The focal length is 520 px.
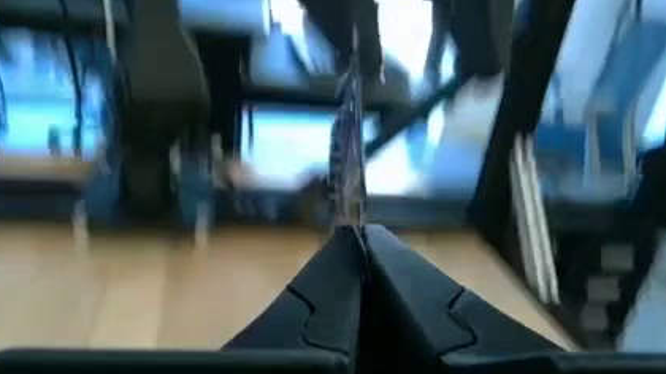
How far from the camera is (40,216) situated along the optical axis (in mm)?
449

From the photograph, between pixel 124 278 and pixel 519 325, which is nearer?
pixel 519 325

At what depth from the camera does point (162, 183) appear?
46.3cm

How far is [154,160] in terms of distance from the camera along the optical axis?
1.476ft

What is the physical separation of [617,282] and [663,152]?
0.530 feet

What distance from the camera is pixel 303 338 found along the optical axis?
0.202 feet

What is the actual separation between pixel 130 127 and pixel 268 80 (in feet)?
1.273

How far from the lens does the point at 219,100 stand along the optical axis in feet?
2.615

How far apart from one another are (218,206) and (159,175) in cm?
6.5

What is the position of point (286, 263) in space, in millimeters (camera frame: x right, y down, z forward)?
(-43, 68, 464)

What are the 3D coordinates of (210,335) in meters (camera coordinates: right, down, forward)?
(-0.088, 0.106, 0.369)

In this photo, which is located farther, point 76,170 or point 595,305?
point 595,305

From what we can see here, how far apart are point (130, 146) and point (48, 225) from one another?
4.30 inches

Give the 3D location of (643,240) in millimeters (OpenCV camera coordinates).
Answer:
(360, 61, 611)

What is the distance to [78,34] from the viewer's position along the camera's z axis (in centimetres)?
72.8

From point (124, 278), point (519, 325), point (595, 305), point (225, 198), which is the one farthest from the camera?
point (595, 305)

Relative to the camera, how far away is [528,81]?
19.40 inches

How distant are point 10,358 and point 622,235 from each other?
2.195 ft

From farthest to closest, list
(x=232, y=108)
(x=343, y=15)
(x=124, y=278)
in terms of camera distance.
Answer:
(x=232, y=108)
(x=124, y=278)
(x=343, y=15)

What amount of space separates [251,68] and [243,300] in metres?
0.471

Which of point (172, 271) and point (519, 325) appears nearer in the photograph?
point (519, 325)

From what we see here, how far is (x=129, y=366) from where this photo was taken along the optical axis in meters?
0.035

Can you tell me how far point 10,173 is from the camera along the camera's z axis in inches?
19.30
